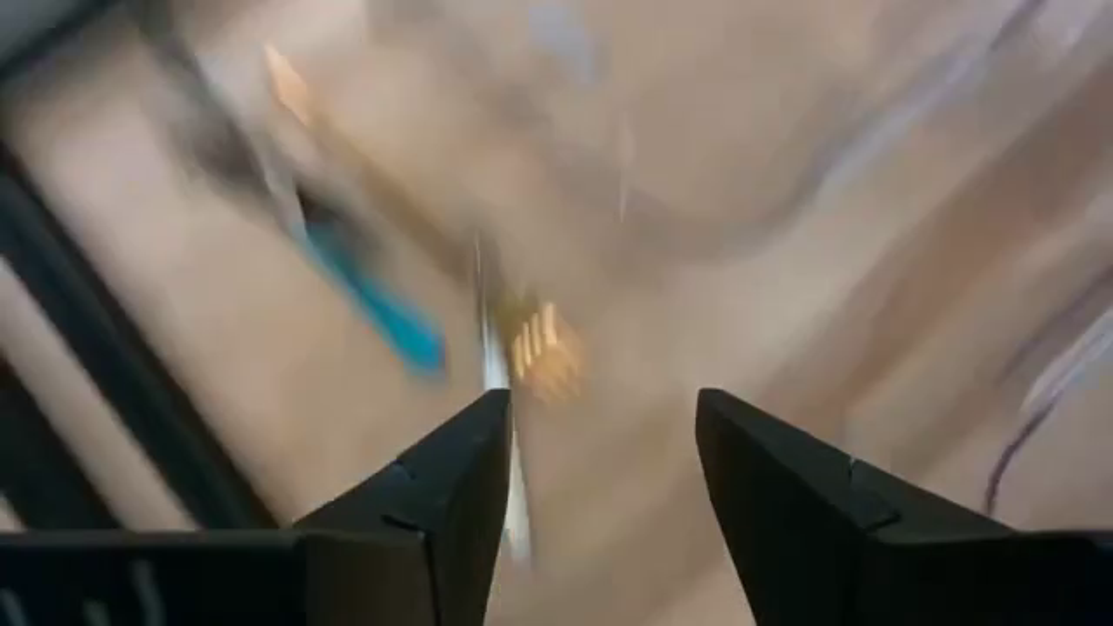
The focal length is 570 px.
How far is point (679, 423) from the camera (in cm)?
24.7
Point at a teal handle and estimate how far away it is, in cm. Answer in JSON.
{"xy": [411, 332], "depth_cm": 25.0}
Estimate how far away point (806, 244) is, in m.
0.25
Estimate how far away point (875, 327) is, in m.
0.25
